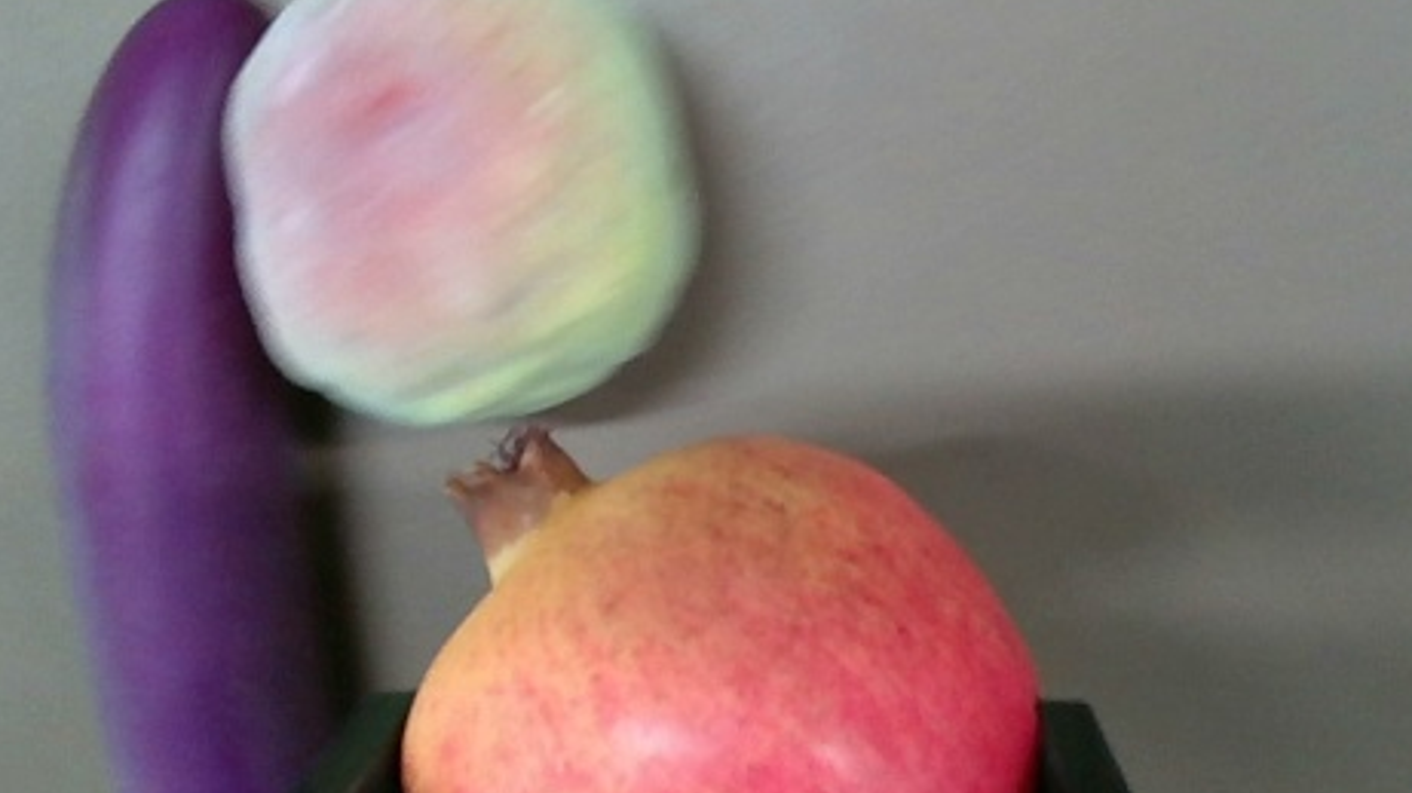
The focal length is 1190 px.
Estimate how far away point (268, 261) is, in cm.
17.0
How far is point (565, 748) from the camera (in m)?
0.12
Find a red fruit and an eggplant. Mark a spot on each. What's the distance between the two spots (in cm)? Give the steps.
Red fruit: at (724, 739), depth ≈ 12.3 cm
Eggplant: at (179, 424), depth ≈ 20.2 cm
Gap in the image plane ≈ 10.3 cm
Depth gap = 20.2 - 12.3 = 7.9 cm
Distance = √(gap in the image plane² + depth gap²) = √(10.3² + 7.9²) = 13.0 cm
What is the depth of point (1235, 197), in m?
0.23
